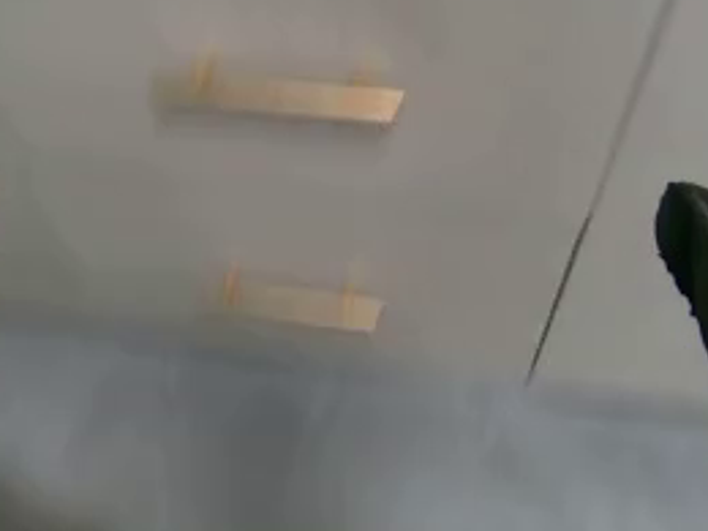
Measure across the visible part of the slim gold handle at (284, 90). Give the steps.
Physical size ≈ 15.3 cm
Opposite edges: (165, 79), (401, 101)
Size in the image = √((401 - 165)² + (101 - 79)²) = 237 px
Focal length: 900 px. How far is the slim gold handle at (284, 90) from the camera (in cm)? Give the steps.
Depth = focal length · physical size / size in the image = 900 · 15.3 / 237 = 58.1 cm
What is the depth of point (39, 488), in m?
0.799
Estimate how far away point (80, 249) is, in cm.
77.3
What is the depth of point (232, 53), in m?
0.551
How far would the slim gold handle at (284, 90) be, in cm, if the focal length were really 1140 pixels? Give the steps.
Depth = focal length · physical size / size in the image = 1140 · 15.3 / 237 = 73.6 cm
